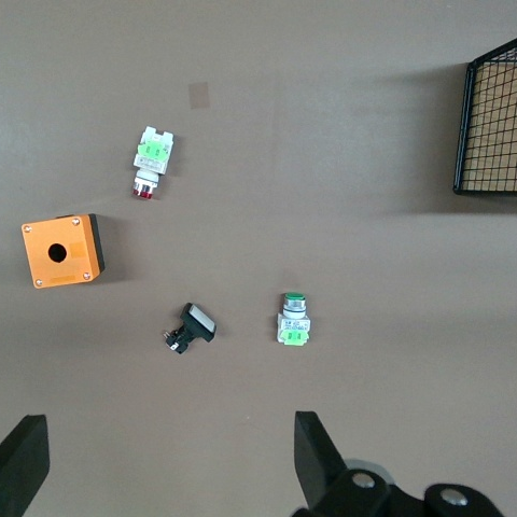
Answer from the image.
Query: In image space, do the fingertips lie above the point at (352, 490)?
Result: Yes.
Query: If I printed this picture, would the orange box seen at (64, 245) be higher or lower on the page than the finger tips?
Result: Higher.
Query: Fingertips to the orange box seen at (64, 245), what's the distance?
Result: About 35.9 centimeters.
